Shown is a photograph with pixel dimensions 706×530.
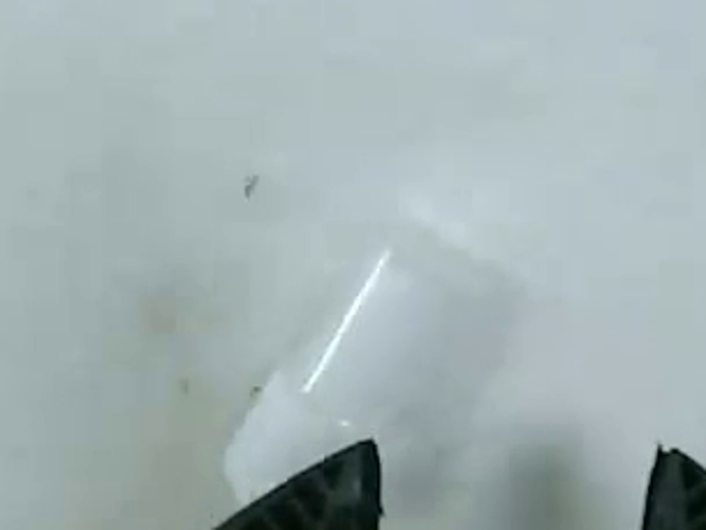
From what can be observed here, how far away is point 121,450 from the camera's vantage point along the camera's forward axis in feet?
0.542

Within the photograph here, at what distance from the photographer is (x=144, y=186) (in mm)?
151

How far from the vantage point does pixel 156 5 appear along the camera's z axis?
0.471ft

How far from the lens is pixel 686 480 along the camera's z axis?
0.120 meters

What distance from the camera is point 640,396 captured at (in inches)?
5.78

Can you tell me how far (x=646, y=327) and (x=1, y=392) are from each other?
0.324 feet

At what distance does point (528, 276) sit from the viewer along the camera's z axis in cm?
14.4

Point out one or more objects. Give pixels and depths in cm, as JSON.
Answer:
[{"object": "small whitish cylinder", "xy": [369, 359], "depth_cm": 15.3}]

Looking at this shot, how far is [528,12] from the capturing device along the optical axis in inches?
5.28

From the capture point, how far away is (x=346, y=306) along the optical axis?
15.1 centimetres

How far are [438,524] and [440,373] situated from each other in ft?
0.085

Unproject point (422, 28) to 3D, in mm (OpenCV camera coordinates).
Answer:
(9, -30, 137)

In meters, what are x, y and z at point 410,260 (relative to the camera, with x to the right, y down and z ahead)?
(0.008, -0.001, 0.147)

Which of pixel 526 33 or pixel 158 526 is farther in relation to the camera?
pixel 158 526

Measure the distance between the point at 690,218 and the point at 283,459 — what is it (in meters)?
0.070
